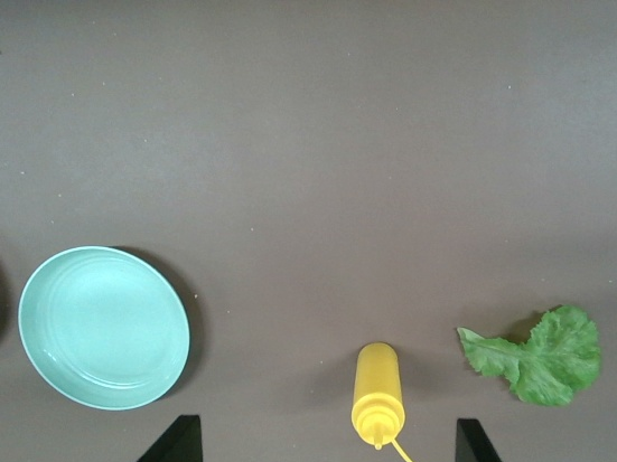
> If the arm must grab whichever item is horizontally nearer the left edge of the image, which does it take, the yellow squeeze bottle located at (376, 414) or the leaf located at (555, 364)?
the yellow squeeze bottle
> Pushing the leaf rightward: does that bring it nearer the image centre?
no
